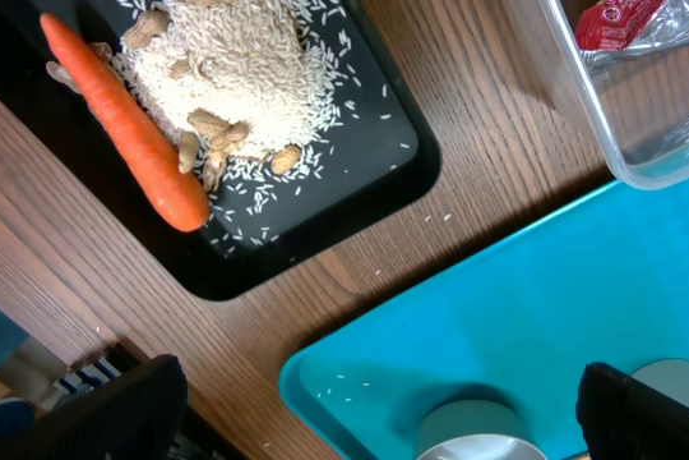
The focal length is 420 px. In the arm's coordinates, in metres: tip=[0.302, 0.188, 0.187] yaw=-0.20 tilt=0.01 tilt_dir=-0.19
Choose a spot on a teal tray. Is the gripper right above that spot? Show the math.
Teal tray: pixel (641, 280)
Going straight down, the gripper lands at: (378, 152)
Offset right in the picture ≈ 0.198 m
Offset up in the picture ≈ -0.097 m
Picture right, in the arm's axes = (cos(yaw), sin(yaw)) = (cos(-0.20), sin(-0.20)) = (0.980, -0.199)
Picture up, in the arm's axes = (-sin(yaw), cos(yaw)) = (0.199, 0.980)
Move = offset right × picture right + offset up × picture up = 0.198 × (0.980, -0.199) + (-0.097) × (0.199, 0.980) = (0.175, -0.134) m
New position = tip + move = (0.302, 0.188) + (0.175, -0.134) = (0.477, 0.054) m
Distance to move = √(0.175² + (-0.134)²) = 0.220 m
Lined up (within 0.02 m)? 0.220 ≥ 0.02, so no
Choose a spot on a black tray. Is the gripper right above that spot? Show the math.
Black tray: pixel (365, 189)
Going straight down, the gripper lands at: (378, 152)
Offset right in the picture ≈ -0.009 m
Offset up in the picture ≈ -0.025 m
Picture right, in the arm's axes = (cos(yaw), sin(yaw)) = (cos(-0.20), sin(-0.20)) = (0.980, -0.199)
Picture up, in the arm's axes = (-sin(yaw), cos(yaw)) = (0.199, 0.980)
Move = offset right × picture right + offset up × picture up = -0.009 × (0.980, -0.199) + (-0.025) × (0.199, 0.980) = (-0.014, -0.023) m
New position = tip + move = (0.302, 0.188) + (-0.014, -0.023) = (0.288, 0.165) m
Distance to move = √((-0.014)² + (-0.023)²) = 0.027 m
Lined up (within 0.02 m)? 0.027 ≥ 0.02, so no
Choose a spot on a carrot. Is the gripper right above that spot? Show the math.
Carrot: pixel (172, 189)
Going straight down, the gripper lands at: (378, 152)
Offset right in the picture ≈ -0.125 m
Offset up in the picture ≈ -0.017 m
Picture right, in the arm's axes = (cos(yaw), sin(yaw)) = (cos(-0.20), sin(-0.20)) = (0.980, -0.199)
Picture up, in the arm's axes = (-sin(yaw), cos(yaw)) = (0.199, 0.980)
Move = offset right × picture right + offset up × picture up = -0.125 × (0.980, -0.199) + (-0.017) × (0.199, 0.980) = (-0.126, 0.008) m
New position = tip + move = (0.302, 0.188) + (-0.126, 0.008) = (0.176, 0.196) m
Distance to move = √((-0.126)² + 0.008²) = 0.126 m
Lined up (within 0.02 m)? 0.126 ≥ 0.02, so no
